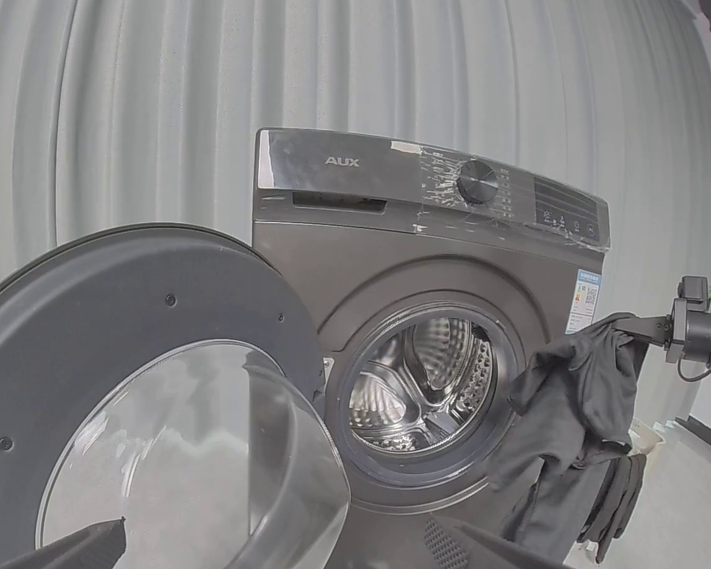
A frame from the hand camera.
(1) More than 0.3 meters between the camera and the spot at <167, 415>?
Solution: No
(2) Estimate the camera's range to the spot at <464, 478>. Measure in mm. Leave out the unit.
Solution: 536
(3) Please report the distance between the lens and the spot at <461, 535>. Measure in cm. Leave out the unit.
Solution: 7.6
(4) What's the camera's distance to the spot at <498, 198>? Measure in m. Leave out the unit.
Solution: 0.471
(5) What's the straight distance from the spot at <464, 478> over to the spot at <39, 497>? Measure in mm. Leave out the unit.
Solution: 637
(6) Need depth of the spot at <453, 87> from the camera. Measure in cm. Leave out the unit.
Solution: 99.6
